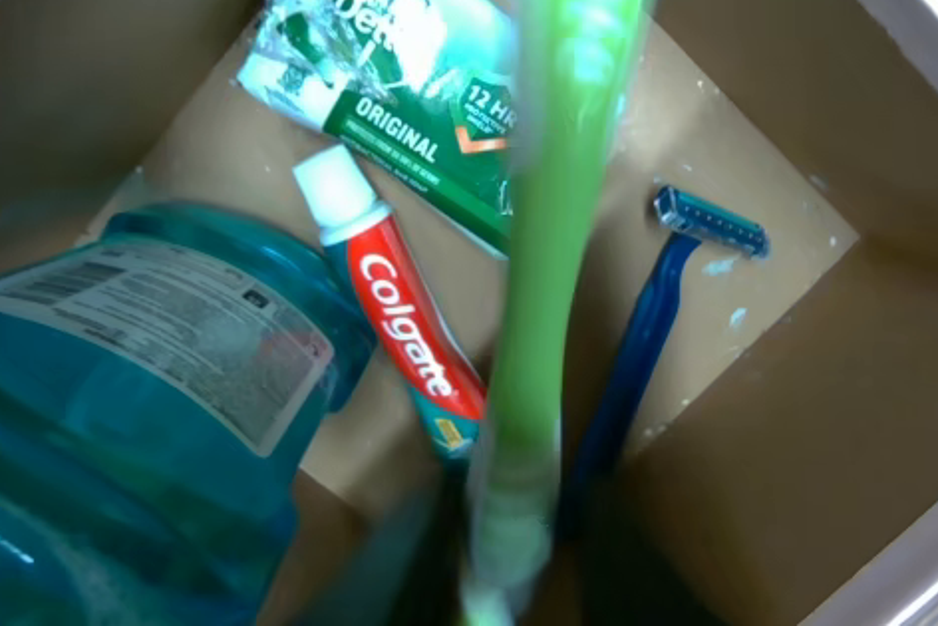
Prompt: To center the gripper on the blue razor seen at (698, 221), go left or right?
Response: right

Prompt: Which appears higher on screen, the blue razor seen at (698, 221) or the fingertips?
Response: the blue razor seen at (698, 221)

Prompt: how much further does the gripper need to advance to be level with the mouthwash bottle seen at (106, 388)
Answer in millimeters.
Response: 8

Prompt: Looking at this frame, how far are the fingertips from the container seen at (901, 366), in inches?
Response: 4.6

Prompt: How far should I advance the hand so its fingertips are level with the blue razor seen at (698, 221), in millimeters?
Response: 110

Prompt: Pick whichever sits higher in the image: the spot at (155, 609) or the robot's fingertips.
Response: the robot's fingertips

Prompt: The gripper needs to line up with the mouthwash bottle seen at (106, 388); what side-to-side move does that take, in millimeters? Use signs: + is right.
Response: -61

